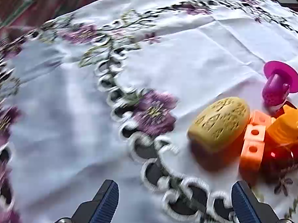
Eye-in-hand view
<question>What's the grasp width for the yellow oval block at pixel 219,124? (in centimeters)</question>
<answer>approximately 4.3 centimeters</answer>
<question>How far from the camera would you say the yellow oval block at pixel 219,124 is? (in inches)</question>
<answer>approximately 7.1 inches</answer>
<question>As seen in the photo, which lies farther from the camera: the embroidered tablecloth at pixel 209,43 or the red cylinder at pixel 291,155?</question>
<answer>the embroidered tablecloth</answer>
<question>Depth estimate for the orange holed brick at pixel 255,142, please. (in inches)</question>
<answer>approximately 7.0 inches</answer>
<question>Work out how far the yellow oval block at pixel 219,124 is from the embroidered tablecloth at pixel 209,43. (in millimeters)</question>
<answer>approximately 180 millimeters</answer>
